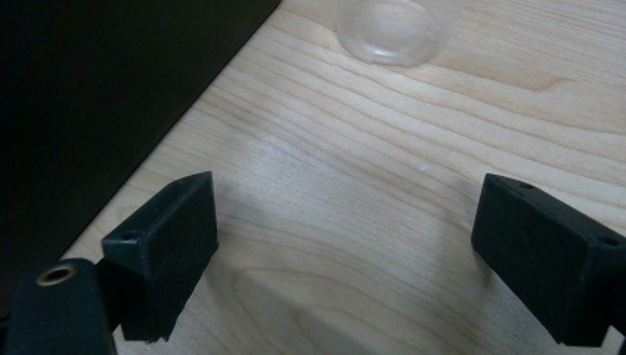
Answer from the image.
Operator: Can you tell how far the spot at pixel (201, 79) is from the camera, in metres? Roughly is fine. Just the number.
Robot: 0.12
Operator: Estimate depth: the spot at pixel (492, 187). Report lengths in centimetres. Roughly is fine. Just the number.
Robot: 8
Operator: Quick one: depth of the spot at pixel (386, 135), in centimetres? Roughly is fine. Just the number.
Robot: 12
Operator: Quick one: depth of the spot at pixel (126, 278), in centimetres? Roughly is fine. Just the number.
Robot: 6
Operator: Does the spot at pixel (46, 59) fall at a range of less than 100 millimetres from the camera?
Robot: yes
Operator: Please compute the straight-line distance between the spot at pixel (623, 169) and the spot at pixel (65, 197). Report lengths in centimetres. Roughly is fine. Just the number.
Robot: 18
